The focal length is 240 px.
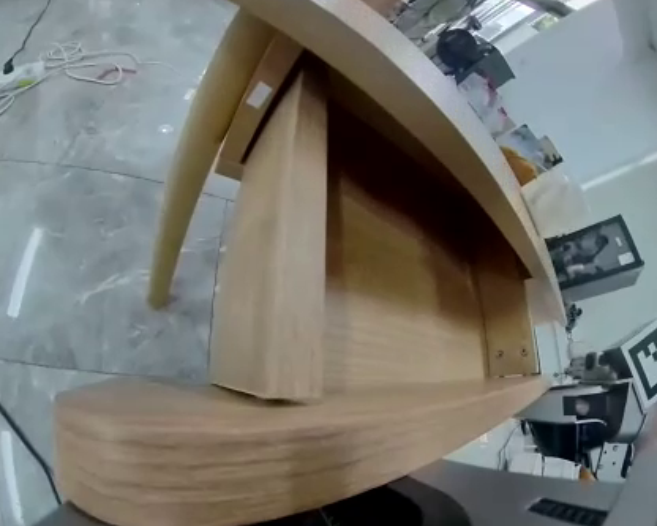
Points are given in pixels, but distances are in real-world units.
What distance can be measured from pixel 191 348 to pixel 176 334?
0.041 metres

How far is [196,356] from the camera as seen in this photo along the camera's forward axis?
1.285 feet

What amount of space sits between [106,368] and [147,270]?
20.0 centimetres

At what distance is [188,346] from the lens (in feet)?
1.281

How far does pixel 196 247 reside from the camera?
1.578ft

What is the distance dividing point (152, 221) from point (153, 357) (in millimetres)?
285

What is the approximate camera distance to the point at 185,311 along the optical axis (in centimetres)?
41.4

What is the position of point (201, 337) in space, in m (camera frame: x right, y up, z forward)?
(-0.250, -0.138, 0.412)

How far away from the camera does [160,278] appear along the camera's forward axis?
11.97 inches

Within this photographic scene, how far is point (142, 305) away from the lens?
0.370m

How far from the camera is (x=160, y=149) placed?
1.704 ft

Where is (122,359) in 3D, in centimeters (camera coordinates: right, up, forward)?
(-36.6, -15.4, 31.3)

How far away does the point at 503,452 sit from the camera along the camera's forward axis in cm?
99.3

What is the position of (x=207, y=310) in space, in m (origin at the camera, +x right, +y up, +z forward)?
(-0.245, -0.090, 0.441)

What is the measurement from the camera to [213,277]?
477 millimetres

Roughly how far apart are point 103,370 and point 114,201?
0.349 meters

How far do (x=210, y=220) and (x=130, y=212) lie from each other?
0.587 feet

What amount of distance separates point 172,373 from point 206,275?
0.210 meters
